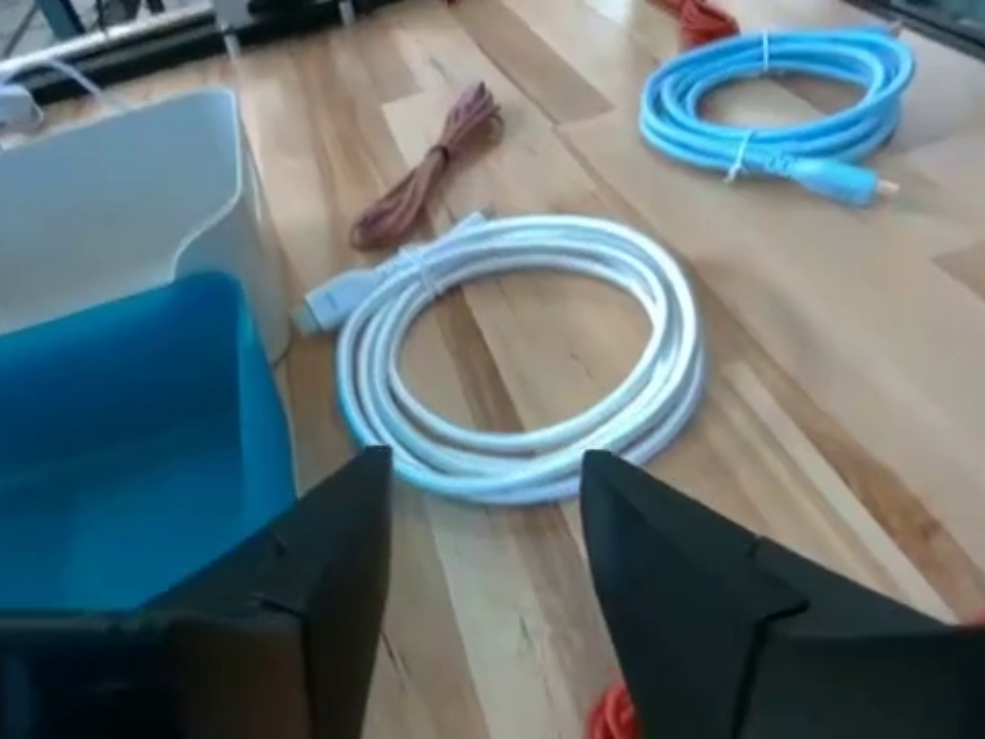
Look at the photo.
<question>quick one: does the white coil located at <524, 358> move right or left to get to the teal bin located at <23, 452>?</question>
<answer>Left.</answer>
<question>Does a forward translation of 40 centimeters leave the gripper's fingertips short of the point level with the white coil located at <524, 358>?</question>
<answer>No.</answer>
